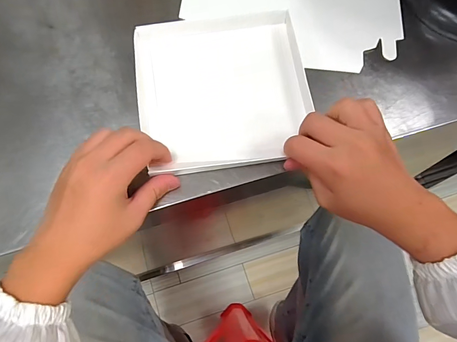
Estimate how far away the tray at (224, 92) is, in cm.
36.3
